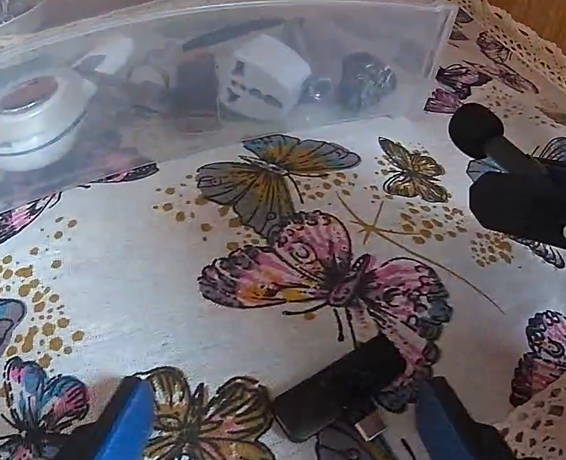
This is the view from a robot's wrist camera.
Question: What is the distance between the camera and the spot at column 182, row 79? (in cm) Round it. Number only.
Answer: 16

Question: For this photo, is the spot at column 93, row 63 or the spot at column 334, row 7 closer to the camera?
Answer: spot at column 93, row 63

Question: Estimate the camera's range to the spot at column 135, row 41. (in cm) Round it. Number only.
Answer: 14

Question: Is distance camera to the spot at column 412, row 211 smaller than 14 cm?
Answer: no

Question: distance camera the spot at column 357, row 202
(in cm) Round it. Number only.
Answer: 18

